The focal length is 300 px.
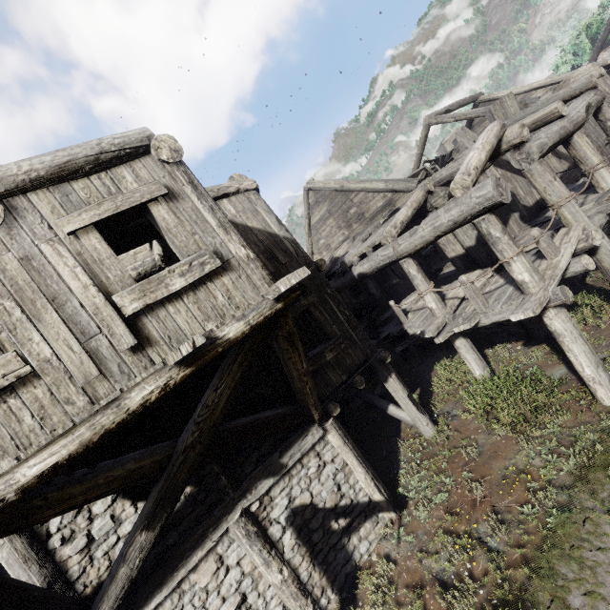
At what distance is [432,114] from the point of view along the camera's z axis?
17031mm

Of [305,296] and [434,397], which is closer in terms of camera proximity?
[305,296]

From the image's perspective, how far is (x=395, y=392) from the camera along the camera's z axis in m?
7.95

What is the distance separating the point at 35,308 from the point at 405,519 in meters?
7.55

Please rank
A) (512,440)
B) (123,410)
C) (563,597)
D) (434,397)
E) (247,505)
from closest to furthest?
1. (123,410)
2. (563,597)
3. (247,505)
4. (512,440)
5. (434,397)

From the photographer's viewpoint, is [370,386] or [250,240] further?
[370,386]

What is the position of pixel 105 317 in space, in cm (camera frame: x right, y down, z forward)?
(-233, 15, 356)

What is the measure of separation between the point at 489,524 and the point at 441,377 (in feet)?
16.6

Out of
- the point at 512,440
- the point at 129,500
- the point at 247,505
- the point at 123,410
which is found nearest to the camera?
the point at 123,410

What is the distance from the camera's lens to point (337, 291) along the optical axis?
451 inches

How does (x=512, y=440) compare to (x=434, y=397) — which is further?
(x=434, y=397)

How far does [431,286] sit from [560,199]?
3.24 m

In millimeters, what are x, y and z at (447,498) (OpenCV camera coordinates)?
(2945, 4009, 6305)

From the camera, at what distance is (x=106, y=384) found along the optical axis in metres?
3.47

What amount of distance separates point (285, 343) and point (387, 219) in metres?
7.10

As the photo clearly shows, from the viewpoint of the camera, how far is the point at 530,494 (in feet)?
17.9

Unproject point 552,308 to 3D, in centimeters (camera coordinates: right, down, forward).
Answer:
(475, 6, 585)

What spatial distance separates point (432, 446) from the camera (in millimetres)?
7836

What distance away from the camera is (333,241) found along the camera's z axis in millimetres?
13977

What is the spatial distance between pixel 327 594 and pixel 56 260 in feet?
24.1

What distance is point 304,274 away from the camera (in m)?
3.99

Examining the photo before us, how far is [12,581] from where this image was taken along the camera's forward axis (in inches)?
140

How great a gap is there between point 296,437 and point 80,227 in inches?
203
